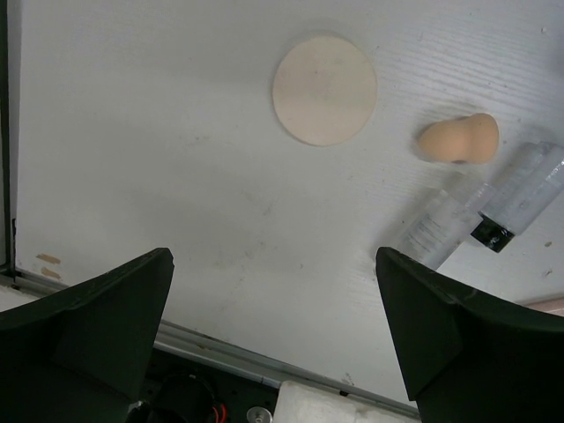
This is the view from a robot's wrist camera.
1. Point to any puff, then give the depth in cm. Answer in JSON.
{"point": [325, 88], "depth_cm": 28.9}
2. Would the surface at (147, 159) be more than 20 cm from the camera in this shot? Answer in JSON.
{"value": true}
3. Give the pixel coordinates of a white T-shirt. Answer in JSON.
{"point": null}
